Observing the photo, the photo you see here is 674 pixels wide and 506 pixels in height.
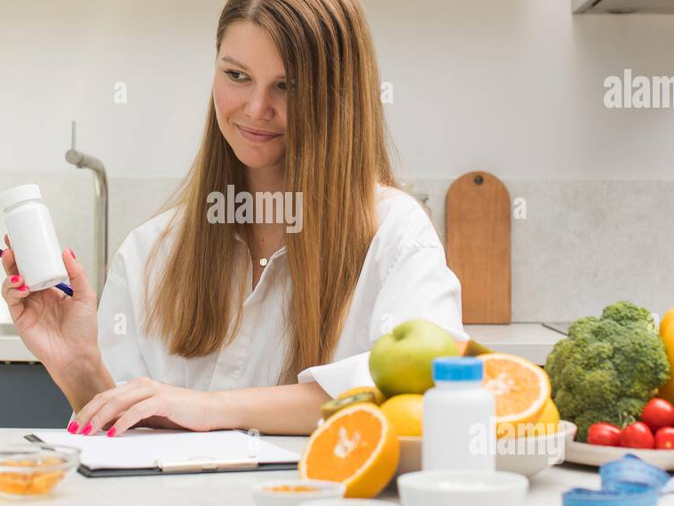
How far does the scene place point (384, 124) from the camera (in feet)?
6.22

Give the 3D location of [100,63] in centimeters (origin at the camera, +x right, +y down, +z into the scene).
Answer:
(-67, -54, 315)

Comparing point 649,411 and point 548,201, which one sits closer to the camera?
point 649,411

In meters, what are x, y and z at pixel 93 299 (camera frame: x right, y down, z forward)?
(-0.37, 0.07, 1.68)

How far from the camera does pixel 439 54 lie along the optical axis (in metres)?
3.17

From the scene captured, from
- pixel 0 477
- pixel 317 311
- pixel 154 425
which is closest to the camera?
pixel 0 477

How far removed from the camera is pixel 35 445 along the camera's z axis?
1287mm

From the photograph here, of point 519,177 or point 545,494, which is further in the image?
point 519,177

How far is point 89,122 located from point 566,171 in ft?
4.46

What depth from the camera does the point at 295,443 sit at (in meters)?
1.43

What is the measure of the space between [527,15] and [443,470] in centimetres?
243

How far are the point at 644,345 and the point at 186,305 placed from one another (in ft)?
2.85

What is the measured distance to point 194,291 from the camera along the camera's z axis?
184cm

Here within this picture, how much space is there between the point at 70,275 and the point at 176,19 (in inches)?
66.8

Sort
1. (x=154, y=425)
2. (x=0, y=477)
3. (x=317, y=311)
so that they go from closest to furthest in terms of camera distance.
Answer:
1. (x=0, y=477)
2. (x=154, y=425)
3. (x=317, y=311)

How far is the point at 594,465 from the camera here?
3.93 ft

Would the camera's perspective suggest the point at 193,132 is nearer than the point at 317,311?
No

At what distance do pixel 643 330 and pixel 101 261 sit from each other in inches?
79.3

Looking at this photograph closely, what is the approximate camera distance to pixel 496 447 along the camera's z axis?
3.46 ft

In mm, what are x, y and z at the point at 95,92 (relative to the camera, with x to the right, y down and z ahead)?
(-688, -456, 3143)

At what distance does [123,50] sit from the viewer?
10.3ft

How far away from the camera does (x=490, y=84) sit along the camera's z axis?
318cm
